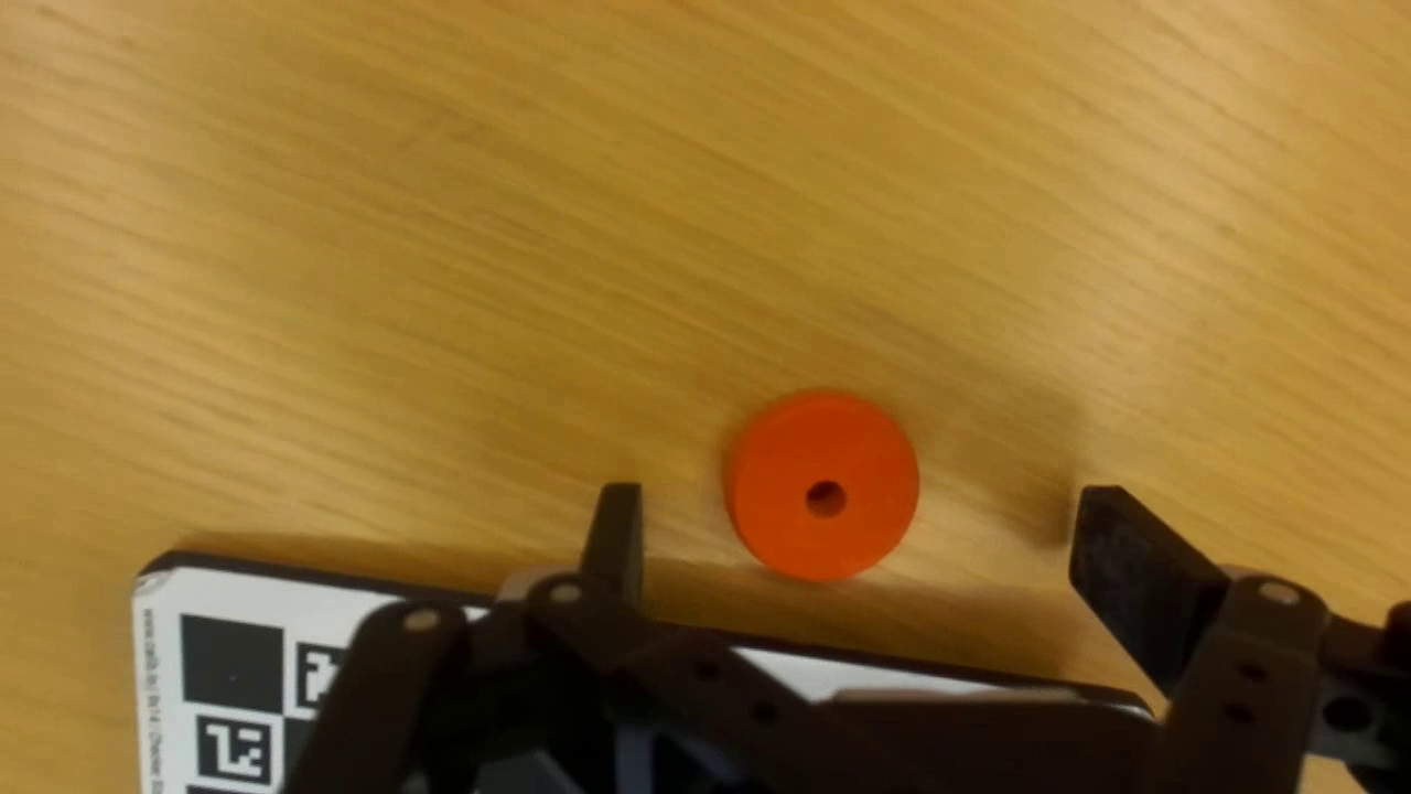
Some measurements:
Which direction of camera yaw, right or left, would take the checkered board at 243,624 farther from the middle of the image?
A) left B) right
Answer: B
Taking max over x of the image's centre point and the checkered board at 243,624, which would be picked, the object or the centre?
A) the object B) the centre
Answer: B
